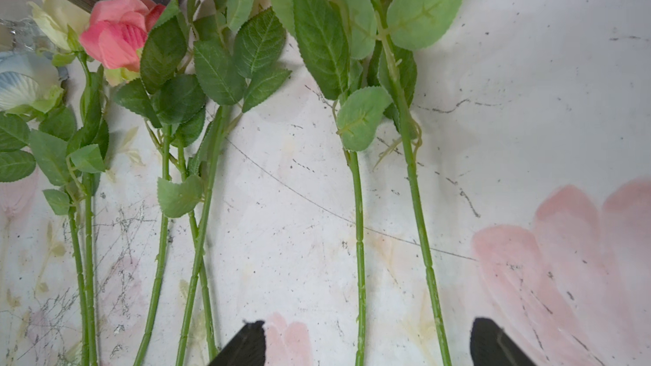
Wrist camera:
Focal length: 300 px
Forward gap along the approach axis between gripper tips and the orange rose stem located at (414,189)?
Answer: 3.2 inches
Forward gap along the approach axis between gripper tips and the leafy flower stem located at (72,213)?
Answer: 8.0 inches
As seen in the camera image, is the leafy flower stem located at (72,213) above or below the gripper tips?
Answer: above
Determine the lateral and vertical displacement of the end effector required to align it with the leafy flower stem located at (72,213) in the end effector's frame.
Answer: 12.7 inches left; 3.8 inches down
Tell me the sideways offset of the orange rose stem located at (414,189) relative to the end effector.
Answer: 1.0 inches right
